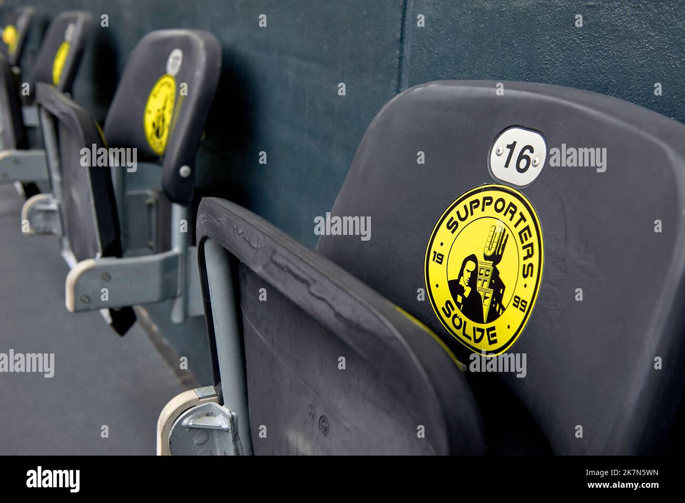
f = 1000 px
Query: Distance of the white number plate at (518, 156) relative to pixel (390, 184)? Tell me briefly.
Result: 14.2 centimeters
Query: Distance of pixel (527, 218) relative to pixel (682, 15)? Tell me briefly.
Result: 20.3 centimeters
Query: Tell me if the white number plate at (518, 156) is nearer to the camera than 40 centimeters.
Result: No
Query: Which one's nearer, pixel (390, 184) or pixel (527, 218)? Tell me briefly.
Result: I'd say pixel (527, 218).
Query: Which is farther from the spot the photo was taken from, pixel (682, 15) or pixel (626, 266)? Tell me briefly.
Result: The farther one is pixel (682, 15).
